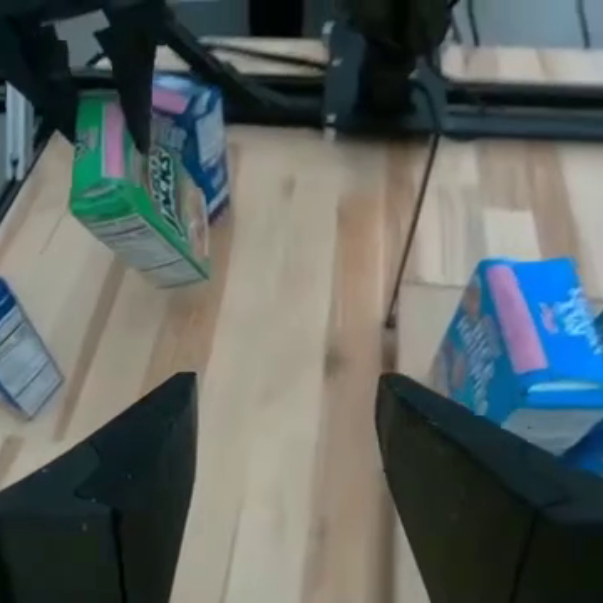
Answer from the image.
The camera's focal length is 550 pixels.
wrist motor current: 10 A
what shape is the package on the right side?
it's boxy, with flat sides and corners.

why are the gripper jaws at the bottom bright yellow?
they aren't yellow, those jaws are black.

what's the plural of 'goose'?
geese

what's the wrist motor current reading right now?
10 A

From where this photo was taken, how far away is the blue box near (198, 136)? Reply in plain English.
Estimated at 428 mm.

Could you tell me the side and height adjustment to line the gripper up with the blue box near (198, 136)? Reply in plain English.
The move is 42 mm left and 29 mm up.

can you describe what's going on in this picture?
a wooden tabletop has several small, colorful packages on it, and two dark gripper jaws reach in from the bottom. at the upper left, another black gripper is at a green package. there's also dark equipment and some cables along the far edge.

